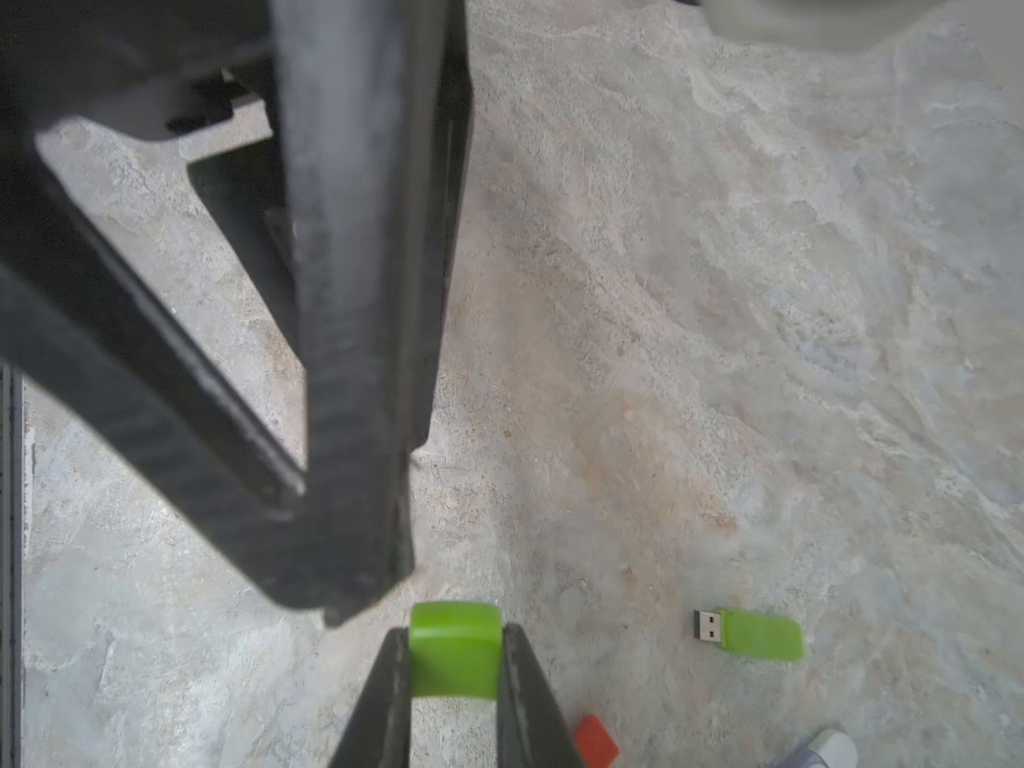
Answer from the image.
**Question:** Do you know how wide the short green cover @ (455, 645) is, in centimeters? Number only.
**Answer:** 1.7

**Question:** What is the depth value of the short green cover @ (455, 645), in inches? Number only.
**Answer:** 3.2

